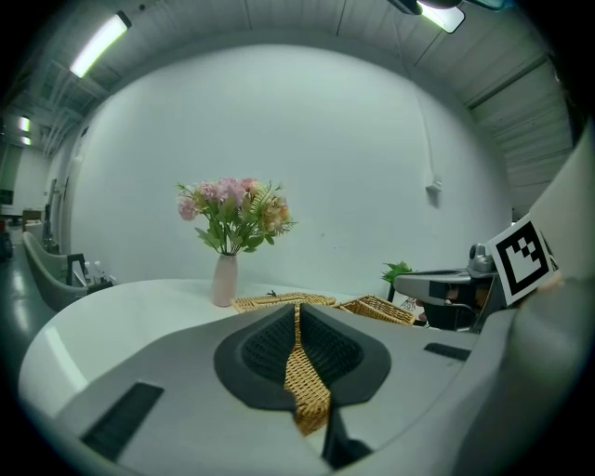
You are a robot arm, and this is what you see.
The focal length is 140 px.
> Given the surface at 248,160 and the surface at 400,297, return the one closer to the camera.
surface at 400,297
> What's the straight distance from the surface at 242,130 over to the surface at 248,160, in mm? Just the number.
162
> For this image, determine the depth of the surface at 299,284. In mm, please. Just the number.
531
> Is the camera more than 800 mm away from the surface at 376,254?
No.
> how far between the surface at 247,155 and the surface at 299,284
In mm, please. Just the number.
561
